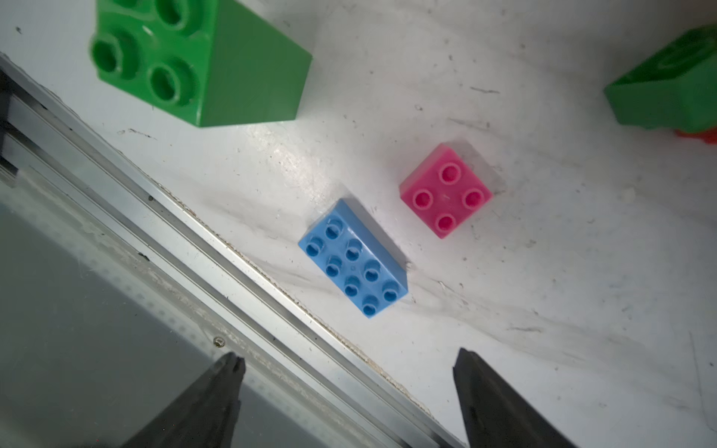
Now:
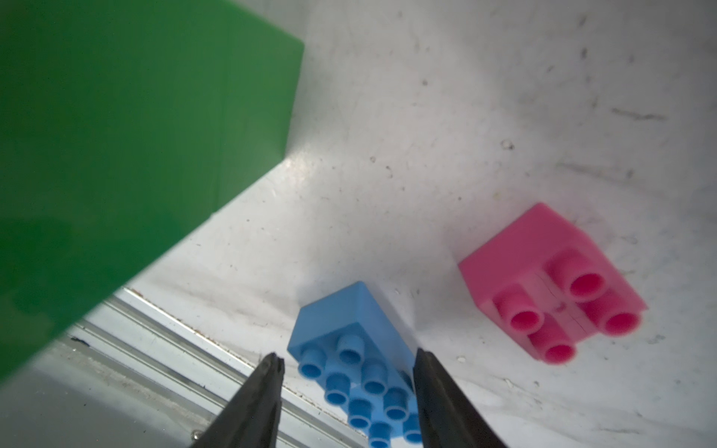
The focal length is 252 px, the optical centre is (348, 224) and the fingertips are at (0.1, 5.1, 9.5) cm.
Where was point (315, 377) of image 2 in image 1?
[315, 255]
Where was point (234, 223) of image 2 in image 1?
[262, 158]
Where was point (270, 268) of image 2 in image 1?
[282, 191]
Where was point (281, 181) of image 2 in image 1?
[292, 130]
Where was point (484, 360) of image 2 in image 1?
[423, 264]
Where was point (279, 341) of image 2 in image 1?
[285, 250]
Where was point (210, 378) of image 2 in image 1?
[232, 289]
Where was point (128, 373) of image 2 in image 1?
[174, 284]
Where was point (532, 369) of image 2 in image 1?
[456, 271]
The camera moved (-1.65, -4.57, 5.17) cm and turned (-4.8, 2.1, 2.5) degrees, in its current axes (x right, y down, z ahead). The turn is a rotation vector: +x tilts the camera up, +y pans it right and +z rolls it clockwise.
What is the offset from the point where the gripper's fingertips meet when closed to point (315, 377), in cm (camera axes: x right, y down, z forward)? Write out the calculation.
In image 1: (315, 255)
Lens distortion: small
With the camera's turn undone = (315, 255) rotated by (4.8, -2.1, -2.5) degrees = (307, 235)
Parallax in y = 235 − 377 = -142 px
Pixels from centre = 235 − 224 = 11 px
Depth = (focal length × move down − pixels from centre × move ahead) / parallax = (252 × (-4.57) − 11 × 5.17) / (-142) = (-1151.64 − 56.87) / (-142) = -1208.51 / (-142) = 8.5 cm
Right of the camera ≈ -1.1 cm
Down from the camera ≈ 4.8 cm
Offset = (right, down, depth) − fingertips = (-1.1, 4.8, 8.5) − (0.1, 5.1, 9.5) = (-1.2, -0.3, -1.0) cm
Would the fingertips close on that exact spot? yes
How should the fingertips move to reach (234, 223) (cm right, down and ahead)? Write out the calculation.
In image 1: (262, 158)
Lens distortion: small, but non-square pixels can throw off triangulation
Estimated depth ≈ 9.2 cm
Right of the camera = (x − centre x) × depth / focal length = (234 − 348) × 9.2 / 252 = -4.2 cm
Down from the camera = (y − centre y) × depth / focal length = (223 − 224) × 9.2 / 252 = 0.0 cm
Offset = (right, down, depth) − fingertips = (-4.2, 0.0, 9.2) − (0.1, 5.1, 9.5) = (-4.3, -5.1, -0.3) cm
Would the fingertips close on that exact spot? no
